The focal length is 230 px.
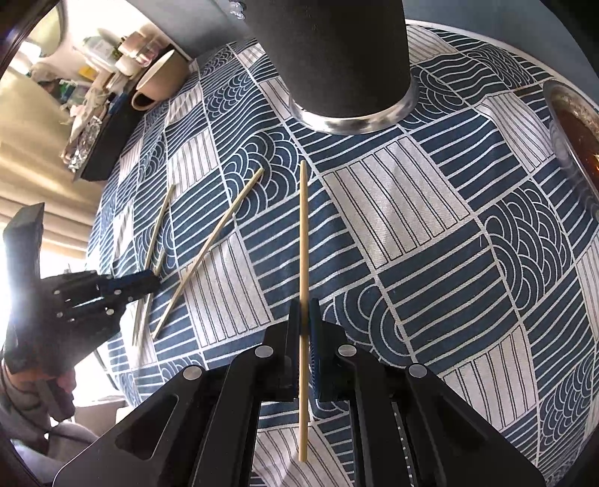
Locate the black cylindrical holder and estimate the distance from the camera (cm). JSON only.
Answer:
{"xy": [337, 56], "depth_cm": 9.6}

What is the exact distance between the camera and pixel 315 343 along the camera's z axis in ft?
0.283

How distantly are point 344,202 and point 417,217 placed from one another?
0.158 ft

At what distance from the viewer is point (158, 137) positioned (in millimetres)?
276

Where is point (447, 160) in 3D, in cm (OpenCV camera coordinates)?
(10.0, -6.1, 12.3)

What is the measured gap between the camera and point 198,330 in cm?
16.9

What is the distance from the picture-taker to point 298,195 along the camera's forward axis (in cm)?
16.0

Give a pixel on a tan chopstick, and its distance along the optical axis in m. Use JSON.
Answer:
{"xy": [303, 232], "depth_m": 0.141}

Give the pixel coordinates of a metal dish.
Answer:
[572, 127]

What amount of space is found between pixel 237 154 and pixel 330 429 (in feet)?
0.753

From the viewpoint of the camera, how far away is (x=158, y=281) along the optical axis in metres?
0.196

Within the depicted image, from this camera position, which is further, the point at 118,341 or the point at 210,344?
the point at 118,341

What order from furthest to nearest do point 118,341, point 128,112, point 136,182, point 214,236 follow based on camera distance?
point 128,112 > point 136,182 > point 118,341 > point 214,236

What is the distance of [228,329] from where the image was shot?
0.520 feet

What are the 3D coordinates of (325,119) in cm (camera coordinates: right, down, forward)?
(2.0, -10.1, 15.7)

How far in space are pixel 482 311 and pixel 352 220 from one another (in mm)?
101

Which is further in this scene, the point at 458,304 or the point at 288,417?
the point at 288,417

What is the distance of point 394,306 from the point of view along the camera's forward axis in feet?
0.397

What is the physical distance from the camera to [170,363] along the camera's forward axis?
176 millimetres

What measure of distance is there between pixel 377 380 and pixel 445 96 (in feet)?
0.680
